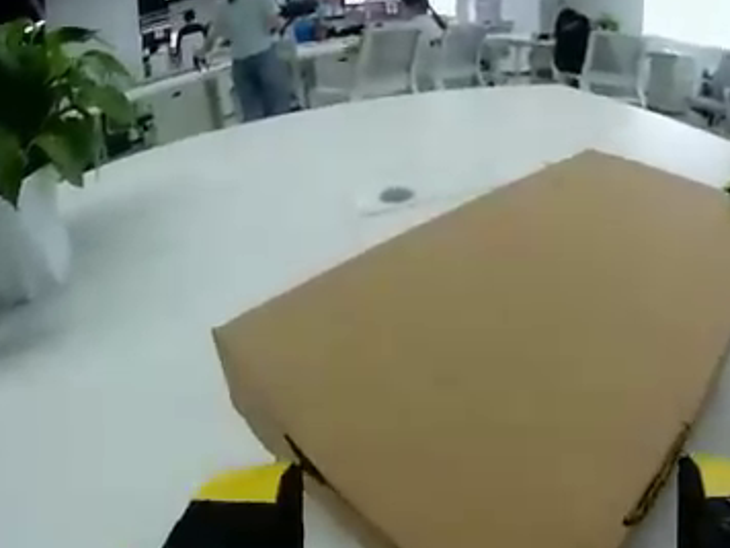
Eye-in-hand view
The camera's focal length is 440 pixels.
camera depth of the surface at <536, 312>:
6 inches
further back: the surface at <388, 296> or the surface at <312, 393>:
the surface at <388, 296>
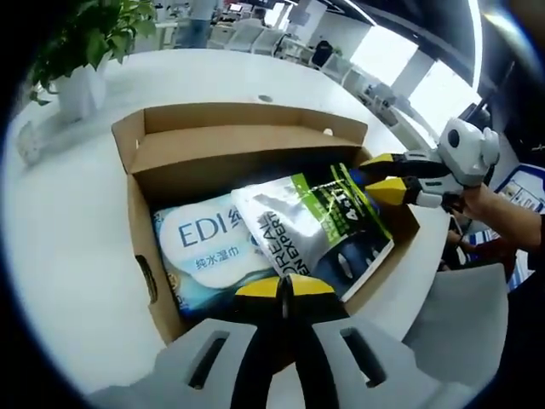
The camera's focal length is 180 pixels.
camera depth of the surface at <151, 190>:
5 inches
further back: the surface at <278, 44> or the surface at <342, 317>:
the surface at <278, 44>
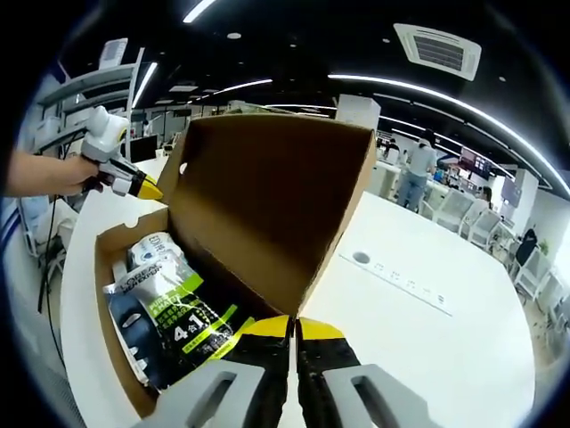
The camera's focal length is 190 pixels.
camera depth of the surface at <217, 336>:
6 inches
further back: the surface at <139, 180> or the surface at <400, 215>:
the surface at <400, 215>
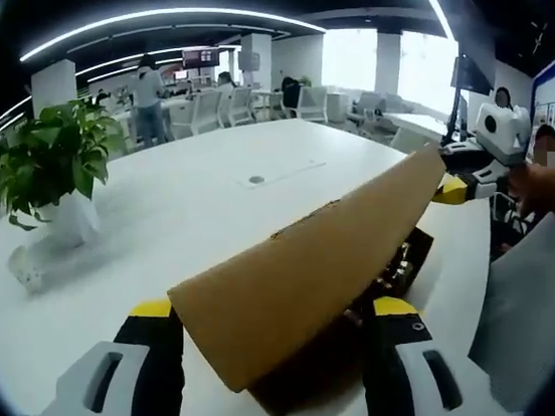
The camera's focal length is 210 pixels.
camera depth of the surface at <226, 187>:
21 inches
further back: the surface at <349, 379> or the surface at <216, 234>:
the surface at <216, 234>
